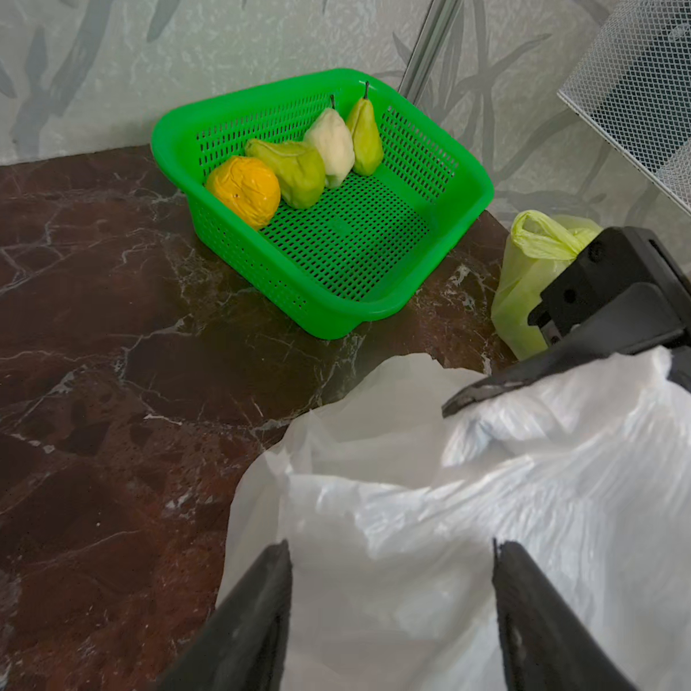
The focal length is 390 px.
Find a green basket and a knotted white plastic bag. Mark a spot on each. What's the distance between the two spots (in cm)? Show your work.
Green basket: at (340, 262), depth ≈ 47.0 cm
Knotted white plastic bag: at (658, 512), depth ≈ 10.1 cm
Offset across the image ≈ 18.8 cm
Depth offset = 47.0 − 10.1 = 36.9 cm
Straight-line distance = √(offset across the image² + depth offset²) = √(18.8² + 36.9²) = 41.4 cm
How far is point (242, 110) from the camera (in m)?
0.403
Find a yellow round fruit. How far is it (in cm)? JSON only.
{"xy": [243, 185], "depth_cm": 38.7}
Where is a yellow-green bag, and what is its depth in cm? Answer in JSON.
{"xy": [547, 240], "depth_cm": 43.1}
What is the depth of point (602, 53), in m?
0.488
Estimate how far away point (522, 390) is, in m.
0.111
